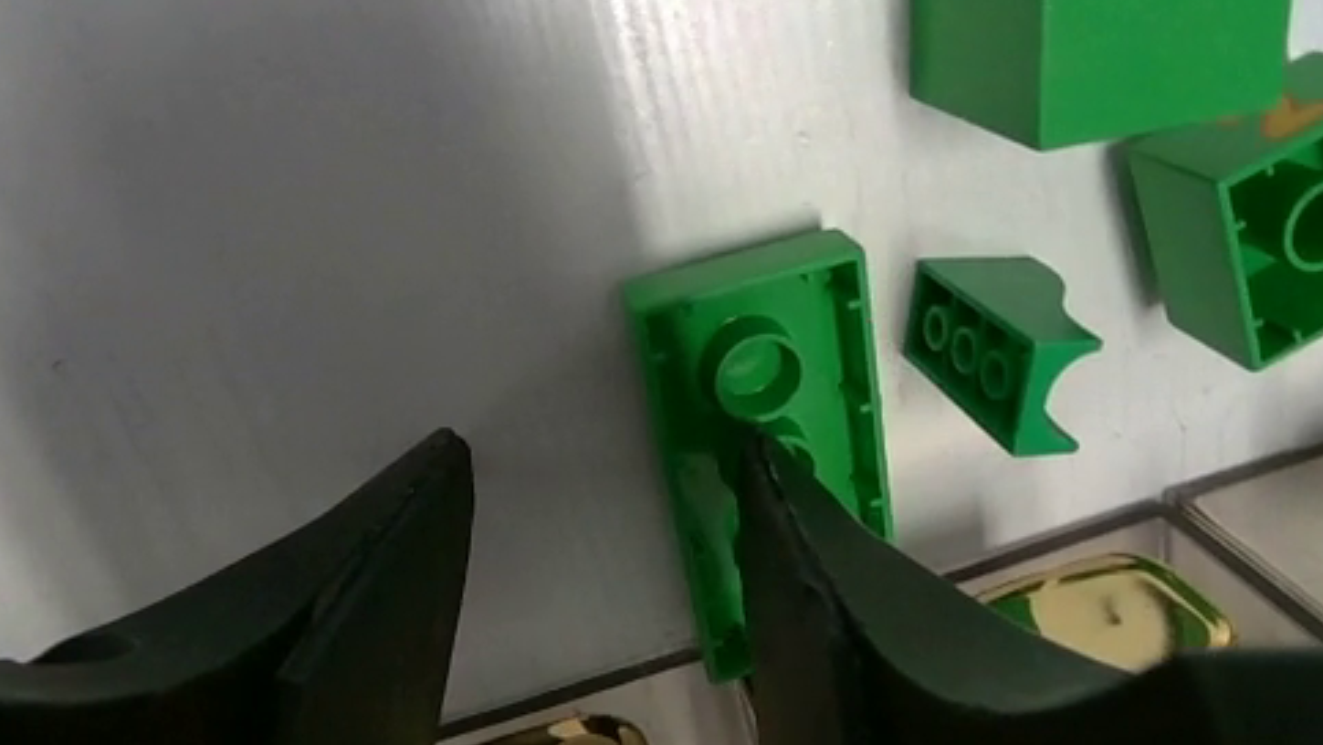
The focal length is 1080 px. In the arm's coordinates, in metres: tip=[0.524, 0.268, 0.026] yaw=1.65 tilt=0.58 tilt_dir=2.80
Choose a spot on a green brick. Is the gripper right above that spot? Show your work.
Green brick: pixel (1288, 220)
Spot straight below the gripper: (592, 434)
Error right in the image: about 0.090 m
Error up in the image: about 0.033 m
Image right, in the arm's axes = (cos(yaw), sin(yaw)) = (cos(1.65), sin(1.65)) = (-0.079, 0.997)
Image up, in the arm's axes = (-sin(yaw), cos(yaw)) = (-0.997, -0.079)
Move = error right * image right + error up * image up = 0.090 * (-0.079, 0.997) + 0.033 * (-0.997, -0.079) = (-0.040, 0.087) m
New position = tip + move = (0.524, 0.268) + (-0.040, 0.087) = (0.484, 0.355) m
Length of the move = sqrt((-0.040)^2 + 0.087^2) = 0.096 m
Lined up (within 0.02 m)? 0.096 >= 0.02, so no
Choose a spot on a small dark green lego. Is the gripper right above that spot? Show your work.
Small dark green lego: pixel (990, 330)
Spot straight below the gripper: (592, 434)
Error right in the image: about 0.049 m
Error up in the image: about 0.019 m
Image right, in the arm's axes = (cos(yaw), sin(yaw)) = (cos(1.65), sin(1.65)) = (-0.079, 0.997)
Image up, in the arm's axes = (-sin(yaw), cos(yaw)) = (-0.997, -0.079)
Move = error right * image right + error up * image up = 0.049 * (-0.079, 0.997) + 0.019 * (-0.997, -0.079) = (-0.023, 0.047) m
New position = tip + move = (0.524, 0.268) + (-0.023, 0.047) = (0.501, 0.315) m
Length of the move = sqrt((-0.023)^2 + 0.047^2) = 0.052 m
Lined up (within 0.02 m)? 0.052 >= 0.02, so no
